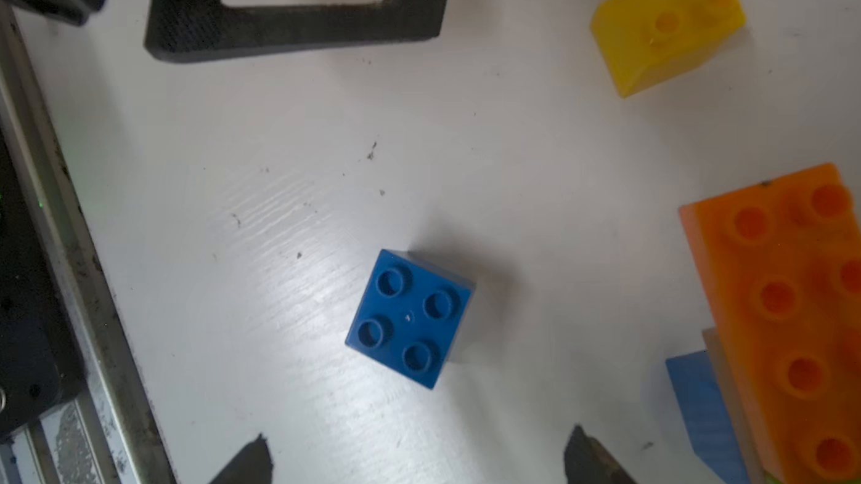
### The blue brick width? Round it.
0.03 m

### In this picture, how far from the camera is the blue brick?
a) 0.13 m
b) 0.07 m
a

